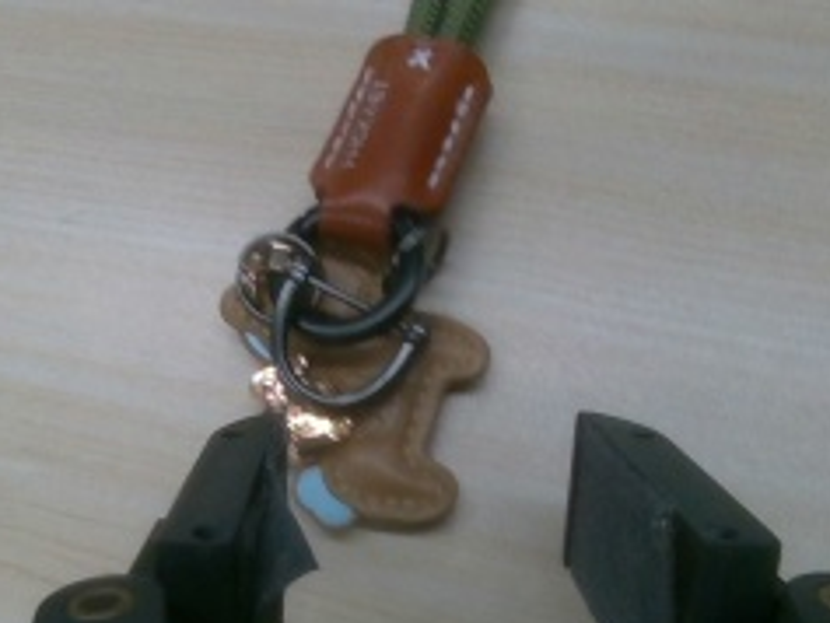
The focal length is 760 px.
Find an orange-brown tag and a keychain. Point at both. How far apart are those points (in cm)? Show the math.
Orange-brown tag: at (390, 162), depth ≈ 13.1 cm
Keychain: at (369, 358), depth ≈ 13.7 cm
Difference across the image ≈ 3.4 cm
Depth difference = 13.7 - 13.1 = 0.6 cm
Total distance = √(difference across the image² + depth difference²) = √(3.4² + 0.6²) = 3.5 cm
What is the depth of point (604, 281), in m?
0.139
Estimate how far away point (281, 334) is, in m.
0.134
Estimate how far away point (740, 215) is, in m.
0.139
